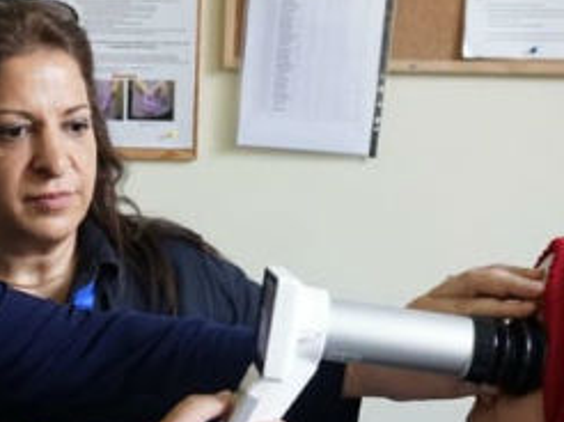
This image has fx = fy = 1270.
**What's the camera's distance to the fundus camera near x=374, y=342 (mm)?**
976mm

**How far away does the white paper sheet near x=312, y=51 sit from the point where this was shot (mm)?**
1878mm

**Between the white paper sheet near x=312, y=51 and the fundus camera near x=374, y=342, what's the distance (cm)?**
99.7cm

